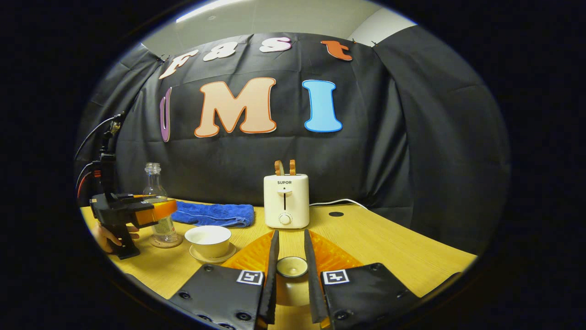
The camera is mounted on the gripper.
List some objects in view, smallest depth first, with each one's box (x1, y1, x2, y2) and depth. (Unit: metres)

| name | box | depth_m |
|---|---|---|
| white toaster | [264, 174, 309, 229] | 0.387 |
| blue towel | [171, 201, 254, 227] | 0.418 |
| colorful letter cutout | [194, 77, 277, 138] | 0.583 |
| colorful letter cutout | [302, 80, 342, 132] | 0.614 |

